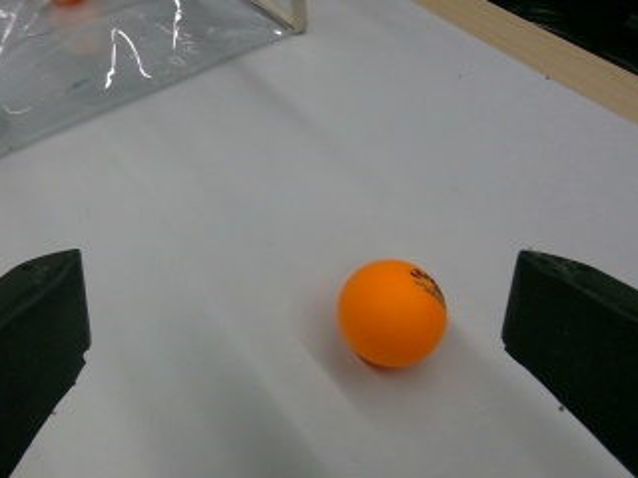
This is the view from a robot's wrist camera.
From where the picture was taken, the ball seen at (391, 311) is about 0.149 meters away.
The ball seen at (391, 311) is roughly 0.038 meters across.
